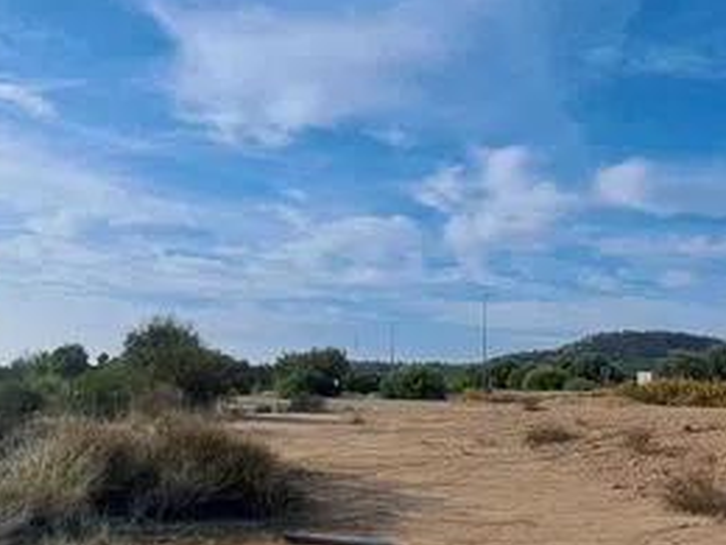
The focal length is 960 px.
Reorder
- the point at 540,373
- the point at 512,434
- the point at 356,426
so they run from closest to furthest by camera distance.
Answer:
the point at 512,434 < the point at 356,426 < the point at 540,373

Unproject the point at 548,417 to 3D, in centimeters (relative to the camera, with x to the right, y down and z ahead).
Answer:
(499, 394, 2563)

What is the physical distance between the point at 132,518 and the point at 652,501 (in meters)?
6.69

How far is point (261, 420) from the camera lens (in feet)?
92.3

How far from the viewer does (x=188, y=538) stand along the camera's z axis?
10889 millimetres

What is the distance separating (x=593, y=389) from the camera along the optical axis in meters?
48.4

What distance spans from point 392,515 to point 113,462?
12.0 ft

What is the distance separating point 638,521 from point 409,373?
40.9 m

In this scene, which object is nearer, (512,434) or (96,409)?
(96,409)

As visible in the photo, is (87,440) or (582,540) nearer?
(582,540)

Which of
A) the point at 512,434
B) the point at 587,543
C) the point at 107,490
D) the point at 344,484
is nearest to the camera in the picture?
the point at 587,543

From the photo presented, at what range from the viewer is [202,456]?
41.3 feet

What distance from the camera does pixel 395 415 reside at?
32189 millimetres

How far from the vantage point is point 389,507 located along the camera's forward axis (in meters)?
12.7

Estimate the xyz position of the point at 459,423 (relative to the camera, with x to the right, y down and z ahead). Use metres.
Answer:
(2.68, 4.24, 26.55)

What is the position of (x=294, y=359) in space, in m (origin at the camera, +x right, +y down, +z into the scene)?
(-3.81, 4.92, 53.31)

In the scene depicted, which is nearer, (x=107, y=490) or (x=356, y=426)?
(x=107, y=490)

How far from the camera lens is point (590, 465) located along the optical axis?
16396 mm

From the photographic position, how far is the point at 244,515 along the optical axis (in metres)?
12.2

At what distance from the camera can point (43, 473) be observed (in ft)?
36.0

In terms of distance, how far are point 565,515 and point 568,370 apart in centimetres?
5367

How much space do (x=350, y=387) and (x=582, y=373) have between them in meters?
19.5

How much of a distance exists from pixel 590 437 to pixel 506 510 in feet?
27.6
